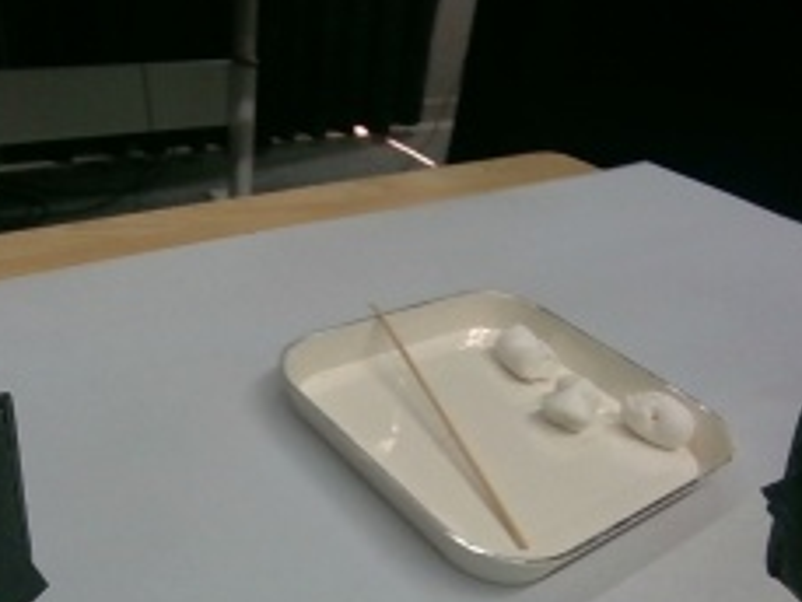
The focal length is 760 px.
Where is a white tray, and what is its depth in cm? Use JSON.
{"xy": [586, 481], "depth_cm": 30.4}
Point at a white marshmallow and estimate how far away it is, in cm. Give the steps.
Location: (656, 418)
Edges: (635, 395), (682, 442)
Size in the image = √((682 − 635)² + (442 − 395)²) = 66 px
Real size ≈ 2.7 cm
Depth = focal length × real size / size in the image = 760 × 2.7 / 66 = 31.1 cm
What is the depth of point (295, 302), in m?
0.40
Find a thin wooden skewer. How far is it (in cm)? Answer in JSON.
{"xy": [492, 495], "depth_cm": 28.9}
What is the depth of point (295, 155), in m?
2.33
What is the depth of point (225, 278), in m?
0.42
